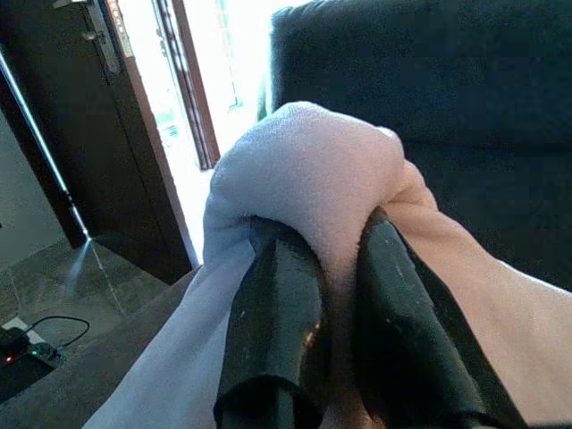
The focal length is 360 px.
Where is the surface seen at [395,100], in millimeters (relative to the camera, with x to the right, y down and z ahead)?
(140, -136, 452)

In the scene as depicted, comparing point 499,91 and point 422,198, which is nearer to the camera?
point 422,198

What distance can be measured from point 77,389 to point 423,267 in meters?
0.46

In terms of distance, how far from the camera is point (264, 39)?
0.58m

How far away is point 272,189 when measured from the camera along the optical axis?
3.02 inches

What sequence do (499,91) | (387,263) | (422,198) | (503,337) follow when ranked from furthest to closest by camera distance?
(499,91) → (422,198) → (503,337) → (387,263)

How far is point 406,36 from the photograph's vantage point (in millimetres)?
429

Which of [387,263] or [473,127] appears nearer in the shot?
[387,263]

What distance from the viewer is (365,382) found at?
65 mm

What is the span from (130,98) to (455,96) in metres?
0.83

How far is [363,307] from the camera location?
0.06m

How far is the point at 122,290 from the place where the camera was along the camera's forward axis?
56.81 inches

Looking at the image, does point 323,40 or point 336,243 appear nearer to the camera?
point 336,243

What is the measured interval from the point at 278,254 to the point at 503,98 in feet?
1.37

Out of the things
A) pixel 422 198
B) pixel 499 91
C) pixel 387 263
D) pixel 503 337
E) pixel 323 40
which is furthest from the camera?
pixel 323 40

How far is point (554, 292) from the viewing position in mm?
112

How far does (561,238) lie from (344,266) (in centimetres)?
43.3

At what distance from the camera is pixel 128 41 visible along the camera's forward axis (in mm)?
886

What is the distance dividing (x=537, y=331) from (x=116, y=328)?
0.52m

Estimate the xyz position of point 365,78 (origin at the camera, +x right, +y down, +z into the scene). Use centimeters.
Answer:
(10.5, -17.0, 46.8)

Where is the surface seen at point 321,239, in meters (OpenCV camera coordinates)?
(0.007, 0.006, 0.068)

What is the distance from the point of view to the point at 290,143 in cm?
7.7
